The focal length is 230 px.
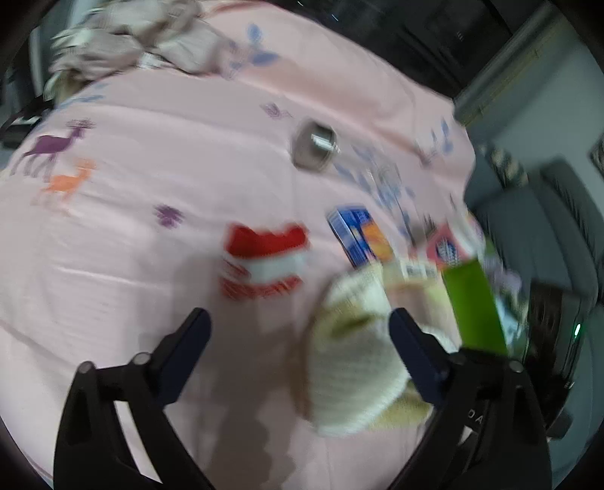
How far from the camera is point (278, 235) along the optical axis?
16.8 cm

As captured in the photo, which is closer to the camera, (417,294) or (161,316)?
(161,316)

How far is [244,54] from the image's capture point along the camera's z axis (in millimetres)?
367

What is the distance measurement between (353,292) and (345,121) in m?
0.48

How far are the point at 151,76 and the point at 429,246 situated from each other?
20.85 inches

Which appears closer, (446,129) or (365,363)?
(365,363)

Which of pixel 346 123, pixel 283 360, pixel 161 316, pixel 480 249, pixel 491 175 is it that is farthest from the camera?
pixel 491 175

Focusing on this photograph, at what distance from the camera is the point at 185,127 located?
235 millimetres

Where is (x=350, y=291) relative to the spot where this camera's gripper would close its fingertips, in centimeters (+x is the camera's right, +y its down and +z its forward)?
(3.7, 0.0, 4.4)

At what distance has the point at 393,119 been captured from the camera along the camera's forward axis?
20.90 inches

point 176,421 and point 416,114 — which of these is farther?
point 416,114

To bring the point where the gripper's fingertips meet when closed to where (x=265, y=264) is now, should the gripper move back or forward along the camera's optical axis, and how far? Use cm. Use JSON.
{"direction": "forward", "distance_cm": 2.8}

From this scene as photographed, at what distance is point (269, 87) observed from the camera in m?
0.44

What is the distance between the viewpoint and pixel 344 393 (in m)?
0.12

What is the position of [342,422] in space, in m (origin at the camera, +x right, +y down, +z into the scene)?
(0.024, 0.103, 0.106)

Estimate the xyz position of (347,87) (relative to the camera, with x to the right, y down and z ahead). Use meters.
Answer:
(0.108, -0.386, 0.457)

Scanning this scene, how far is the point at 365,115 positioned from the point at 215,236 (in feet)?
1.73

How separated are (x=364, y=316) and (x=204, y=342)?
0.370ft

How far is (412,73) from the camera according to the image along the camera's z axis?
0.95 m

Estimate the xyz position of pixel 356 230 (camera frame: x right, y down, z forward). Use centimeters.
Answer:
(5.7, -1.8, 24.1)

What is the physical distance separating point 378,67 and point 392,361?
645 millimetres

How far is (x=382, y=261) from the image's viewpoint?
0.23 m

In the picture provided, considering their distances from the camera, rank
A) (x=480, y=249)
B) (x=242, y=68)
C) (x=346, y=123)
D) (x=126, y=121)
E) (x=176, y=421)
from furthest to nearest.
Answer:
(x=346, y=123) → (x=242, y=68) → (x=480, y=249) → (x=126, y=121) → (x=176, y=421)

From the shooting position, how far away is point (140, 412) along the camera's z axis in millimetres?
39

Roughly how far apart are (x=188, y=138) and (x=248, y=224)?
0.14m

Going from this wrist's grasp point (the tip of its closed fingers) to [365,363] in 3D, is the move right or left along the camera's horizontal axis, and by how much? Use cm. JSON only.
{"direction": "right", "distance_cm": 4.0}

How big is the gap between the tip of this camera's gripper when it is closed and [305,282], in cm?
7.8
